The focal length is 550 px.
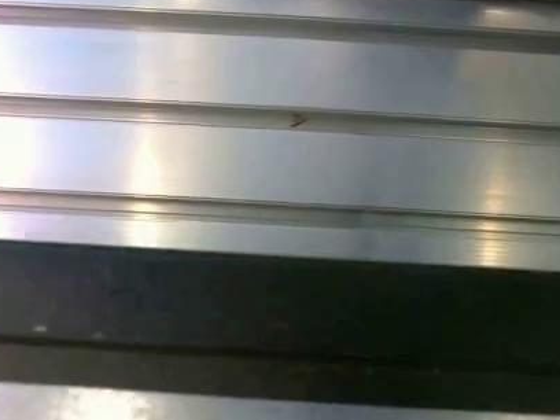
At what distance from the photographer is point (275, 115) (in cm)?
23.9

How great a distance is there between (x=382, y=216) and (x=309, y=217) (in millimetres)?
31

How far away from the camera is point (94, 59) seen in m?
0.236

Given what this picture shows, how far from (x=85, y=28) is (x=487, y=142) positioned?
0.177m

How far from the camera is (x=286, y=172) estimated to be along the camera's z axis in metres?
0.232

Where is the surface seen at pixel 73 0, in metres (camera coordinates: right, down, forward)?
(-0.087, -0.088, 0.239)

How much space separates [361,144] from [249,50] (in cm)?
6.2

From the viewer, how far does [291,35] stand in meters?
0.238

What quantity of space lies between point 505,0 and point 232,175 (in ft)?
0.453

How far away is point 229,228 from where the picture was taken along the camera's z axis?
229mm

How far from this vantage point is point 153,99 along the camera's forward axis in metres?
0.234

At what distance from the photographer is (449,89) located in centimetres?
23.4

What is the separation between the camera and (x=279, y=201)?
230 mm

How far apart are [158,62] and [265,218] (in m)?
0.080

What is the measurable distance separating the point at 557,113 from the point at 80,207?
0.672 feet

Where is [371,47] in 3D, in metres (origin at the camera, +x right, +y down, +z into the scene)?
(0.039, -0.068, 0.237)

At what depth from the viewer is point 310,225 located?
0.754 ft

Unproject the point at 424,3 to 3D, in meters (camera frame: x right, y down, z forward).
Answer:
(0.062, -0.087, 0.238)
